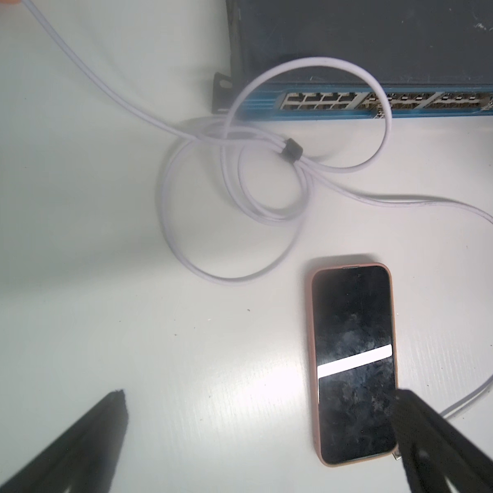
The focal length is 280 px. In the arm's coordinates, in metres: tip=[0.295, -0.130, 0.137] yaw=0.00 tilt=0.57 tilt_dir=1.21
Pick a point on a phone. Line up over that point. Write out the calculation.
Phone: pixel (351, 305)
Where the gripper would land: (223, 324)
Offset right in the picture ≈ 0.103 m
Offset up in the picture ≈ 0.012 m
Picture right, in the arm's axes = (cos(yaw), sin(yaw)) = (cos(0.00), sin(0.00)) = (1.000, 0.000)
Picture up, in the arm's axes = (-sin(yaw), cos(yaw)) = (0.000, 1.000)
Move = offset right * picture right + offset up * picture up = 0.103 * (1.000, 0.000) + 0.012 * (0.000, 1.000) = (0.103, 0.012) m
New position = tip + move = (0.295, -0.130) + (0.103, 0.012) = (0.398, -0.118) m
Distance to move = sqrt(0.103^2 + 0.012^2) = 0.104 m
Lined up before the move (within 0.02 m)? 0.104 >= 0.02, so no
